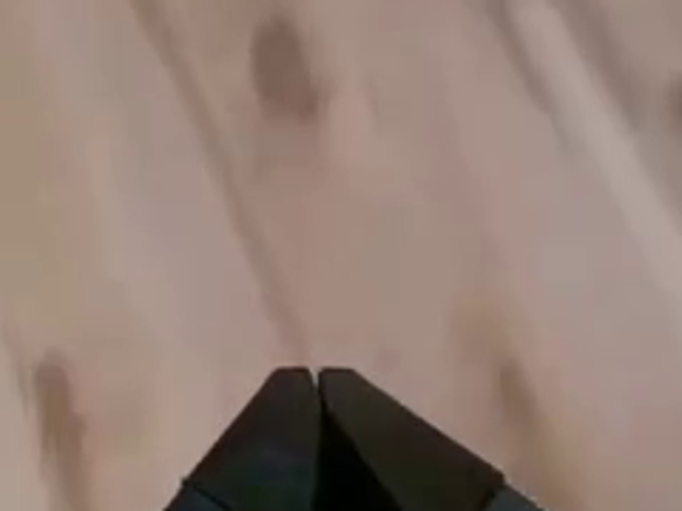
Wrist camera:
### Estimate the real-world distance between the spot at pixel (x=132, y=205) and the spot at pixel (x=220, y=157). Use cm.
3.1 cm.

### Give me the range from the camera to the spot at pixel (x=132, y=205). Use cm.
25.9 cm.

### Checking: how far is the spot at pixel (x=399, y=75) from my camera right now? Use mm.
230 mm.

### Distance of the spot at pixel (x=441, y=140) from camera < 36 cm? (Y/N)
Y.

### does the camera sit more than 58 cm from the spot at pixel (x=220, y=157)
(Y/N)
N.

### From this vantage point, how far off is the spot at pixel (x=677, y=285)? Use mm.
196 mm.

